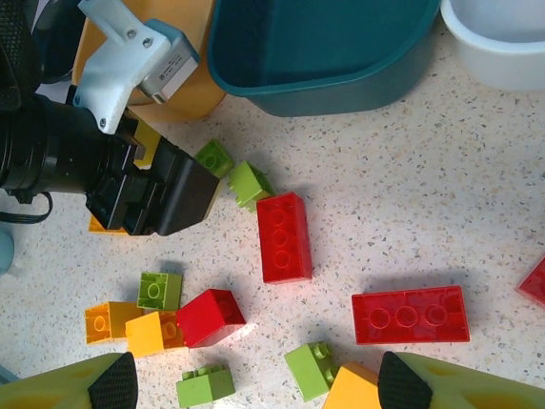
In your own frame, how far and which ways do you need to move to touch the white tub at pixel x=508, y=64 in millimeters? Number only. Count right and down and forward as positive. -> 138, -65, 154
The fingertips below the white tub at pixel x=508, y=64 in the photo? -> yes
